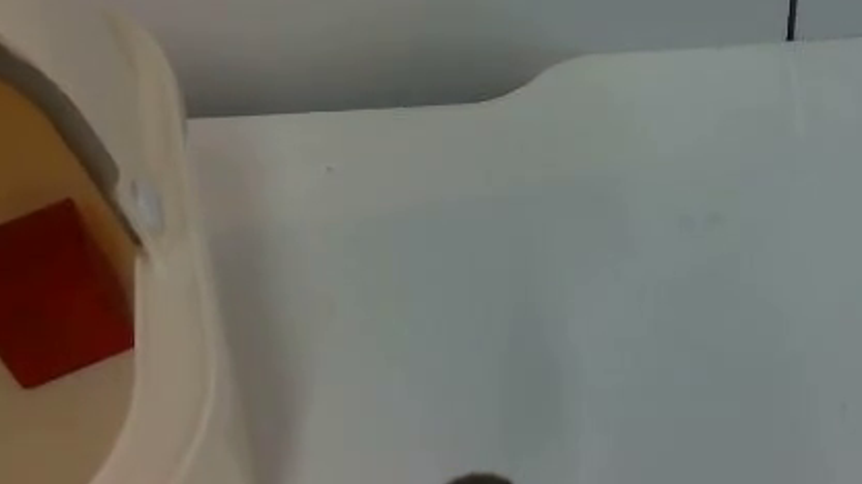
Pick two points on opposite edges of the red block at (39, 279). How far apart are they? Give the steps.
Physical size ≈ 6.7 cm
Edge pixels: (15, 220), (75, 369)
Size in the image = √((75 − 15)² + (369 − 220)²) = 161 px
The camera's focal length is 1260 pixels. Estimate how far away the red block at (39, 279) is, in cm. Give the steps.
Distance = focal length × physical size ÷ size in the image = 1260 × 6.7 ÷ 161 = 52.4 cm
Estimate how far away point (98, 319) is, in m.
0.522
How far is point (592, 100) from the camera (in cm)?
62.5
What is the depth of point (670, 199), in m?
0.581
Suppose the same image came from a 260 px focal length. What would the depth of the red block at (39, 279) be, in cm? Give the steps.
Distance = focal length × physical size ÷ size in the image = 260 × 6.7 ÷ 161 = 10.8 cm
